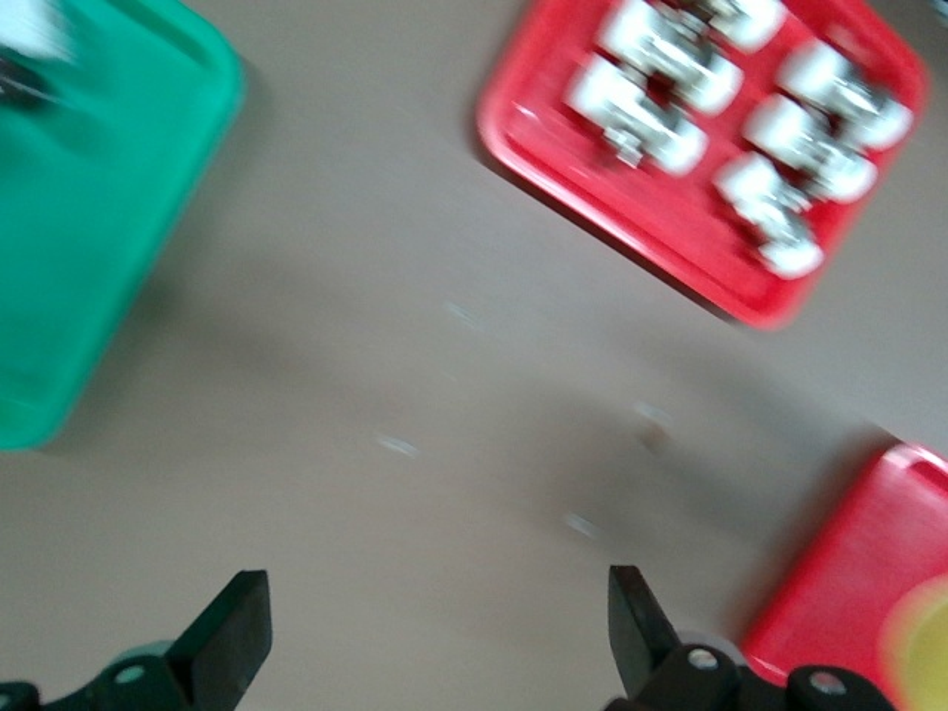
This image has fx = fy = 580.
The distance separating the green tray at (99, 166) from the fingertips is 397 mm.
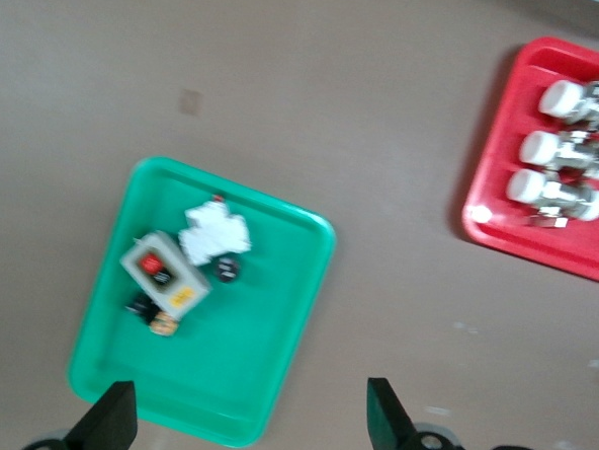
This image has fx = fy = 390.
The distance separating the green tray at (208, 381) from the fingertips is 403 mm.
